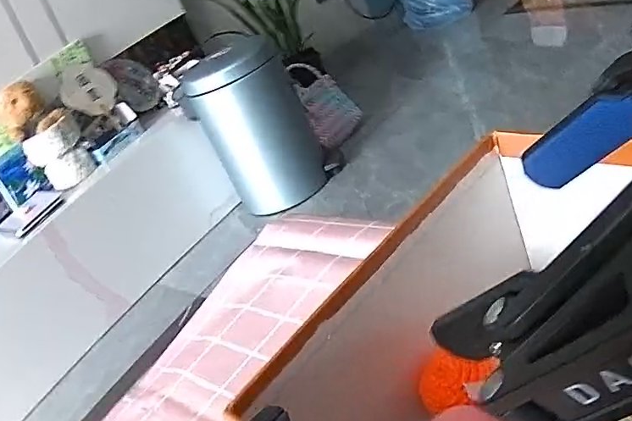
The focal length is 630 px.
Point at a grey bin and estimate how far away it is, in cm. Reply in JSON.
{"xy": [241, 98], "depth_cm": 138.4}
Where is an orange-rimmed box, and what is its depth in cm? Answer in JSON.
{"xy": [429, 251], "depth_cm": 31.6}
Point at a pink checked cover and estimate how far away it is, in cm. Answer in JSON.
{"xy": [293, 263], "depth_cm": 51.0}
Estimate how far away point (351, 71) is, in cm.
220.2
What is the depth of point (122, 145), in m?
1.450
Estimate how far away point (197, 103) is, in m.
1.392
